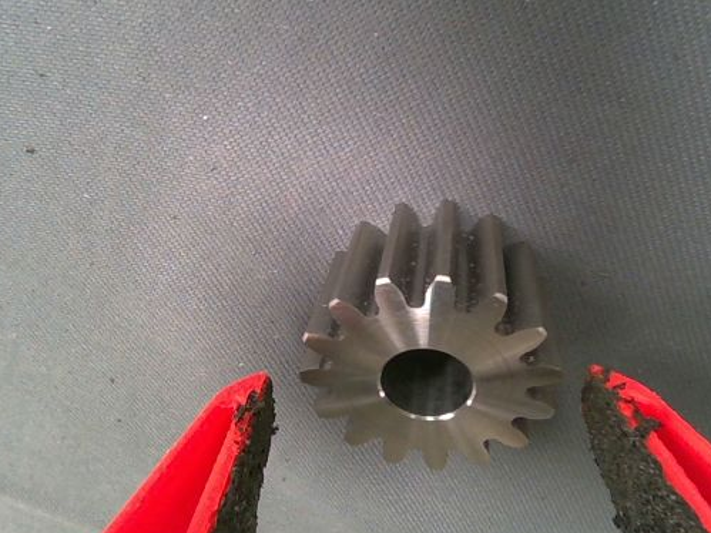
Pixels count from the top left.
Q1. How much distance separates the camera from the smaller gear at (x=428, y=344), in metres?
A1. ~0.081 m.

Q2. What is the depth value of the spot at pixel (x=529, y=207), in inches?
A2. ~3.7 in.

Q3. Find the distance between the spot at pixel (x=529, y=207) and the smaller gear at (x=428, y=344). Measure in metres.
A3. ~0.031 m.

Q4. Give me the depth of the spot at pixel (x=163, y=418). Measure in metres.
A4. ~0.140 m.

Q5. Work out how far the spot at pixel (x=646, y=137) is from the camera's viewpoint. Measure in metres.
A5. ~0.083 m.

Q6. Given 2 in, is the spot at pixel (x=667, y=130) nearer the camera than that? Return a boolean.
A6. False

